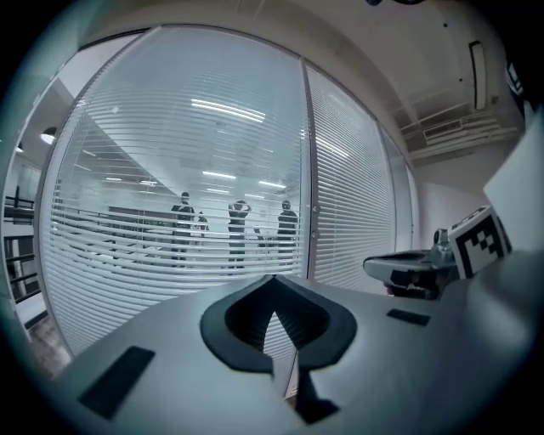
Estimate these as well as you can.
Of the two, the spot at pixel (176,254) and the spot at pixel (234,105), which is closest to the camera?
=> The spot at pixel (176,254).
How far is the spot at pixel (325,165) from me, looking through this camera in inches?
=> 20in.
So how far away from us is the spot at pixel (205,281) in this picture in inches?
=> 12in.
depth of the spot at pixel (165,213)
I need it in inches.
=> 11in.
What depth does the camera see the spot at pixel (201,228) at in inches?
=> 12in.
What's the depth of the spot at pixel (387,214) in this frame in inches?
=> 31in.
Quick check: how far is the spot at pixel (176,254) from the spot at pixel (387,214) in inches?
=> 49in.
